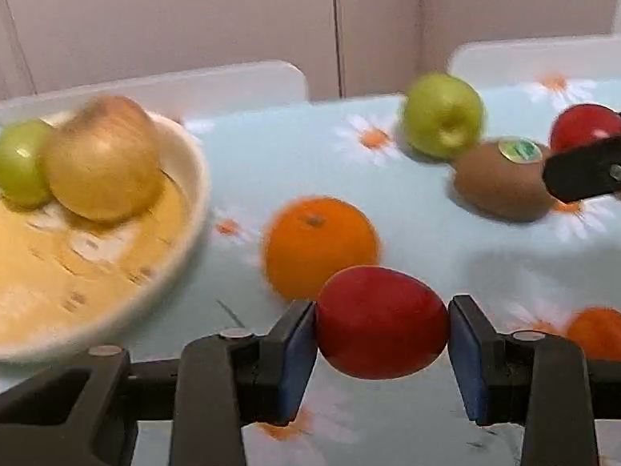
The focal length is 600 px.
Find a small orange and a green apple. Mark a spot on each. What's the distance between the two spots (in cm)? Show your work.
Small orange: at (314, 238), depth ≈ 27.4 cm
Green apple: at (442, 118), depth ≈ 35.7 cm
Difference in the image plane ≈ 9.2 cm
Depth difference = 35.7 − 27.4 = 8.3 cm
Total distance = √(difference in the image plane² + depth difference²) = √(9.2² + 8.3²) = 12.4 cm
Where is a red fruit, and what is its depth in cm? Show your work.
Position in the image: (381, 324)
Edge pixels: (382, 267), (382, 379)
Size in pixels = 379 − 267 = 112 px
Physical size ≈ 2.7 cm
Depth = focal length × physical size ÷ size in pixels = 600 × 2.7 ÷ 112 = 14.5 cm
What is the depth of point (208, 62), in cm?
132.8
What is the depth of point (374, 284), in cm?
14.0
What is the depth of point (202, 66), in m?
1.329
